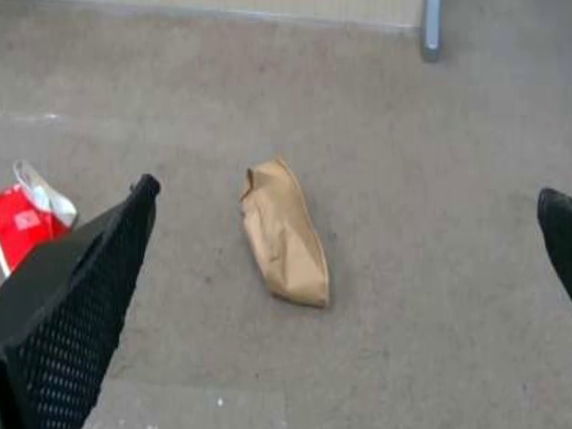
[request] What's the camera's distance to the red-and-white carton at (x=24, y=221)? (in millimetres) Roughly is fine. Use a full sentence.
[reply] The camera sees the red-and-white carton at (x=24, y=221) at a depth of 614 mm.
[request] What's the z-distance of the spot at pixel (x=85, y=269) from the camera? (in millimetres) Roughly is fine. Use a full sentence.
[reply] Along the camera's viewing axis, the spot at pixel (x=85, y=269) is 92 mm out.
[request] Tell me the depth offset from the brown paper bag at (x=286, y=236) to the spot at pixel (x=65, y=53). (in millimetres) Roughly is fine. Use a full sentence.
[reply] The additional distance from the camera to the spot at pixel (x=65, y=53), beyond the brown paper bag at (x=286, y=236), is 439 mm.
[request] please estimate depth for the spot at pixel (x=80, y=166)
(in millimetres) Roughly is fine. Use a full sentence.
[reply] The estimated depth of the spot at pixel (x=80, y=166) from the camera is 739 mm.
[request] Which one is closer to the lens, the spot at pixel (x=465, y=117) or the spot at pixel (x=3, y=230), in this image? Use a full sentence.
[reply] Weighing the spot at pixel (x=465, y=117) against the spot at pixel (x=3, y=230) for camera distance, the nearer is the spot at pixel (x=3, y=230).
